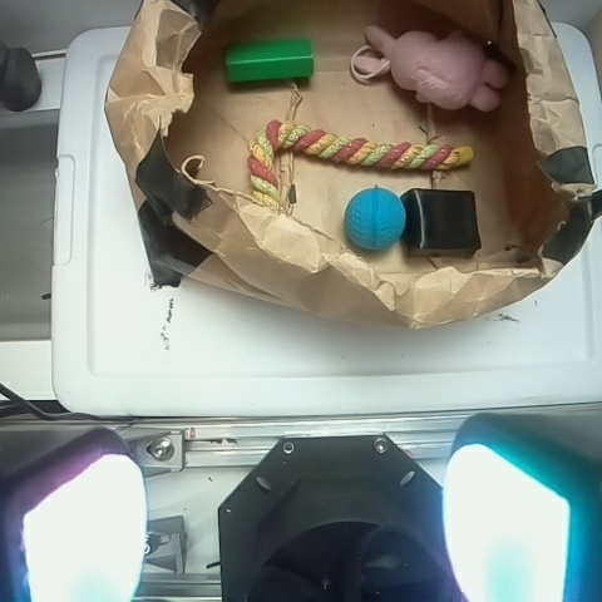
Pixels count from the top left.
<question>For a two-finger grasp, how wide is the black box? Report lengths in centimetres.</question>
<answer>Looks like 4.8 cm.</answer>
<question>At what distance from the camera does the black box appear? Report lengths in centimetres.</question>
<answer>The black box sits about 26.9 cm away.</answer>
